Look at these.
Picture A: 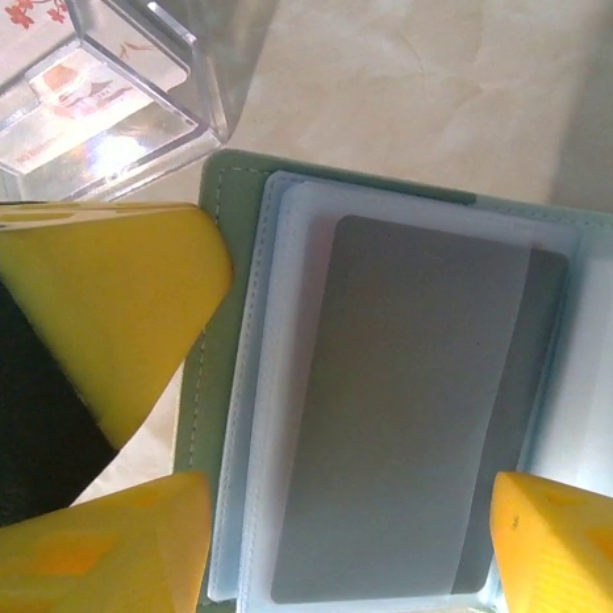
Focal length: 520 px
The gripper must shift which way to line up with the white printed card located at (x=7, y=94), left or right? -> Left
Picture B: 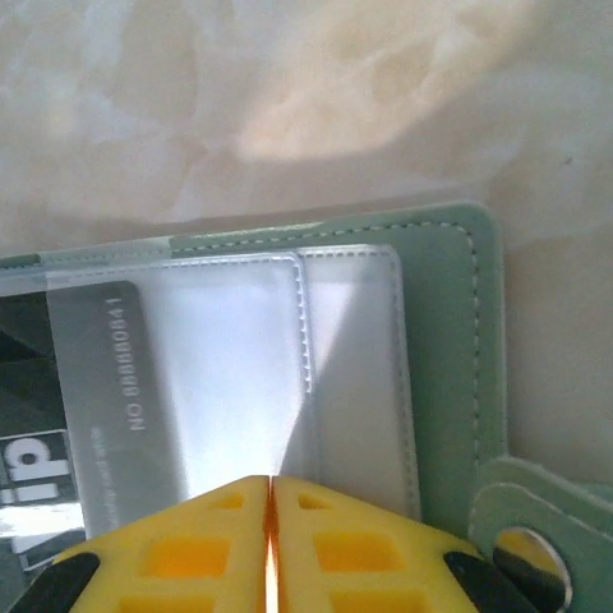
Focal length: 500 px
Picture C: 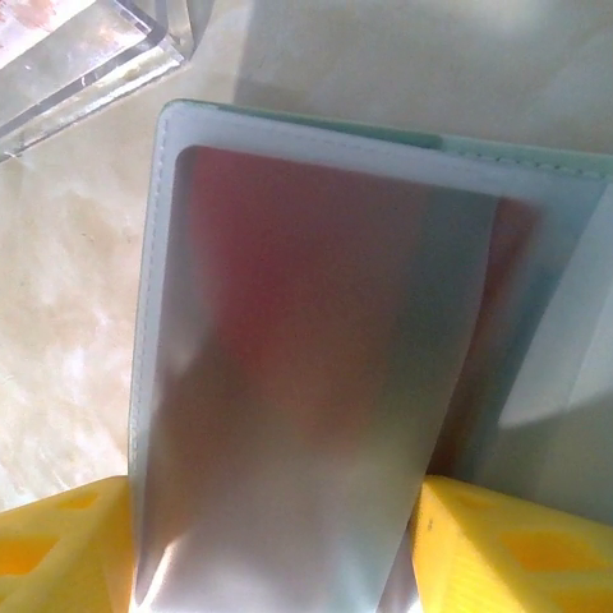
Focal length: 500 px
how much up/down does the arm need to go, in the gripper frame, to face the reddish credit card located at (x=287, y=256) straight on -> Up: 4.7 cm
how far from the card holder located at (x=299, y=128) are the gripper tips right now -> 6.5 cm
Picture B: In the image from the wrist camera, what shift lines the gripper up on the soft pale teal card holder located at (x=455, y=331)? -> Right: 2.6 cm and up: 3.7 cm
